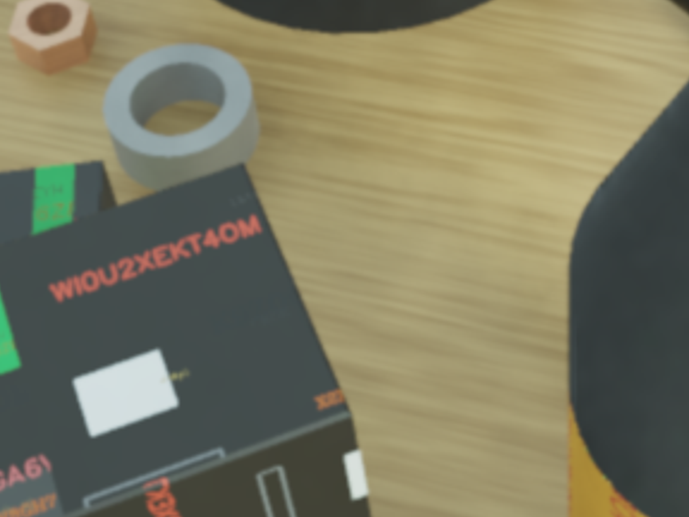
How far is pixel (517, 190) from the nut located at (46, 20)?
about 0.182 m
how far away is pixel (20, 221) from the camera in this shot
about 0.479 m
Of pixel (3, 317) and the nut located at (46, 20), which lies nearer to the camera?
pixel (3, 317)
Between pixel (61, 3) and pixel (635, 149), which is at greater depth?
pixel (61, 3)
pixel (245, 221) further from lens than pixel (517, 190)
no
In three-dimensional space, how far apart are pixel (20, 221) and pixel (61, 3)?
about 0.159 m
